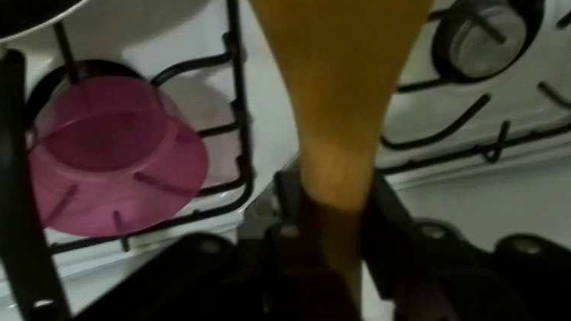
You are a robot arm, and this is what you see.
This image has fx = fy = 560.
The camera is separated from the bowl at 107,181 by 0.39 m.
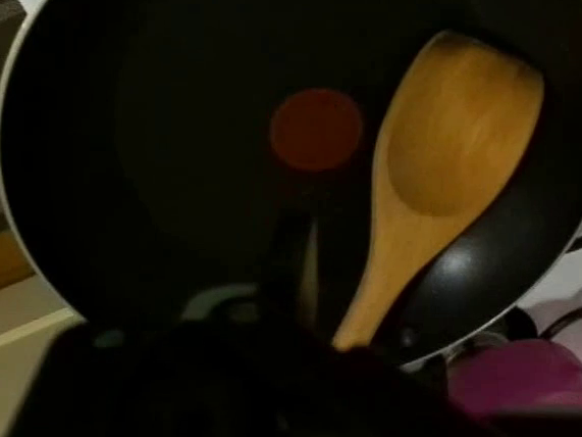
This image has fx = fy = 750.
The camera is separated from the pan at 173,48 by 0.33 m.
